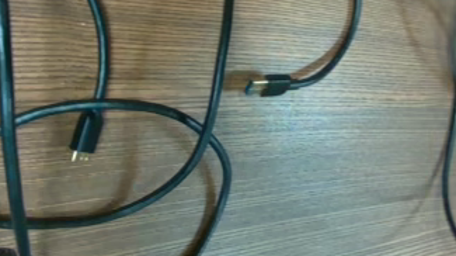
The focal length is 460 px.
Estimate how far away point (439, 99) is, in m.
0.412
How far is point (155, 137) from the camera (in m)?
0.270
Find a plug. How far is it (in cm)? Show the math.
Pixel: (87, 130)
Endpoints: (78, 160), (94, 112)
Apparent size = √((94 - 78)² + (160 - 112)²) = 51 px
Physical size ≈ 2.8 cm
Distance = focal length × physical size / apparent size = 460 × 2.8 / 51 = 25.3 cm
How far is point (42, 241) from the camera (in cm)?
24.2
